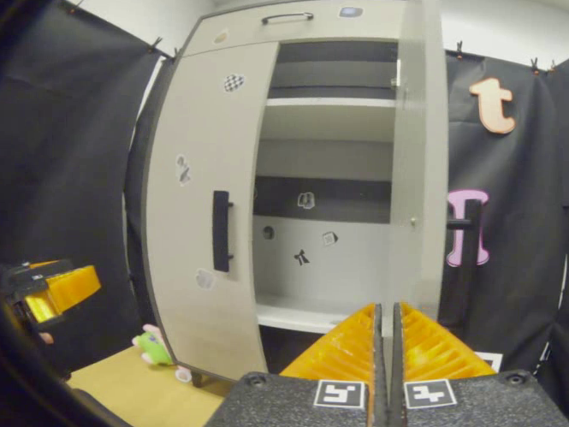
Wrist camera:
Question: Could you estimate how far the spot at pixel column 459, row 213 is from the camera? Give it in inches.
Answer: 31.6 inches

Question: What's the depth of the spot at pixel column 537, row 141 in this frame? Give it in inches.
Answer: 26.5 inches

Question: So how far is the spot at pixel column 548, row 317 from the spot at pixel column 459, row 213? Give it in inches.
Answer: 26.8 inches

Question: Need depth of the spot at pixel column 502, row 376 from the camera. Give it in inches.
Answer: 1.9 inches

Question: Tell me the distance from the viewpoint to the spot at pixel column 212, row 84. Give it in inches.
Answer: 19.2 inches

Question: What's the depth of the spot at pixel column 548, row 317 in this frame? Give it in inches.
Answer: 25.4 inches

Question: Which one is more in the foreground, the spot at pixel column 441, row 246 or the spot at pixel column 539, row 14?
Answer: the spot at pixel column 441, row 246

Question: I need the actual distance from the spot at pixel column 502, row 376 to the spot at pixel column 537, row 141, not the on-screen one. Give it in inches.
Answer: 44.8 inches

